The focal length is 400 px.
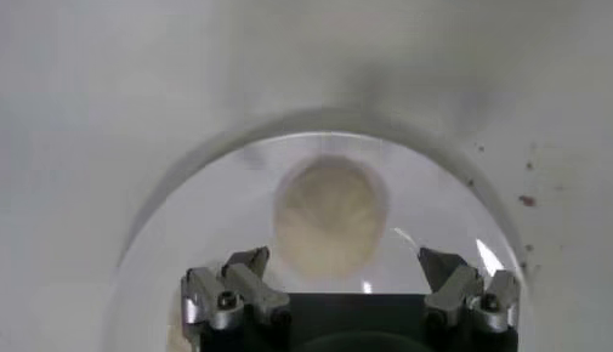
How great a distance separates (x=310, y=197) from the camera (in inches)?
11.74

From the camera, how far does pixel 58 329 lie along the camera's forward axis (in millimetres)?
299

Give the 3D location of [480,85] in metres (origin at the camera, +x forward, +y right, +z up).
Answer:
(0.309, 0.139, 0.072)

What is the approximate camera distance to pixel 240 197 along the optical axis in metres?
0.295

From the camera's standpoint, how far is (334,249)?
0.985 feet

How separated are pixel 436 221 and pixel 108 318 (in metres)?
0.244

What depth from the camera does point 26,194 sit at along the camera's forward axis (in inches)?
11.95

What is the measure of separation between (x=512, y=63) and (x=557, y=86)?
0.042 meters

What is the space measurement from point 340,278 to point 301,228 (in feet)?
0.156

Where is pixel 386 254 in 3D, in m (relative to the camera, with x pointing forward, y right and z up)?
(0.300, 0.061, -0.059)

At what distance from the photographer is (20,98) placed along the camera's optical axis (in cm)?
30.7

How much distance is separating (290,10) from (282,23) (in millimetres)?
13

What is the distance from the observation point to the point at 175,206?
28.8 cm

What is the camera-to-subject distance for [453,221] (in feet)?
0.975

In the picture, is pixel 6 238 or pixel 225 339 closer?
pixel 225 339

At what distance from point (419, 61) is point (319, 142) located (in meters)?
0.105

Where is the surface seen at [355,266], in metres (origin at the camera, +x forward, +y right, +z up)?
(0.300, 0.037, -0.068)

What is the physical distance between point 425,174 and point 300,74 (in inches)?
4.83

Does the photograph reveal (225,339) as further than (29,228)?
No

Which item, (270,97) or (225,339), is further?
(270,97)

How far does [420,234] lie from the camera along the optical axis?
0.980 ft
